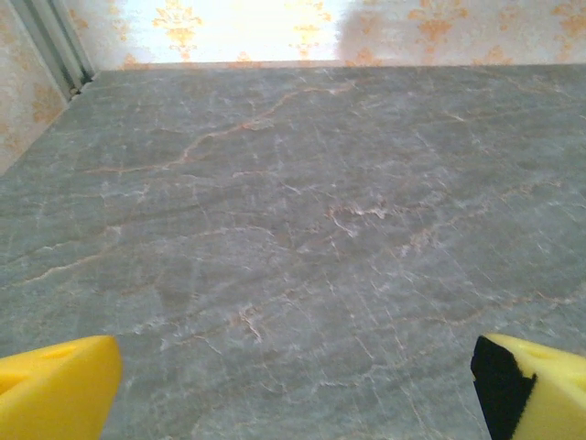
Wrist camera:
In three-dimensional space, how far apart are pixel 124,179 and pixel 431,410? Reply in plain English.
Around 252 millimetres, point to point.

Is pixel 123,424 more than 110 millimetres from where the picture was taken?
yes

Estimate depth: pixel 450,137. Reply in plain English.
Somewhere near 288 millimetres.

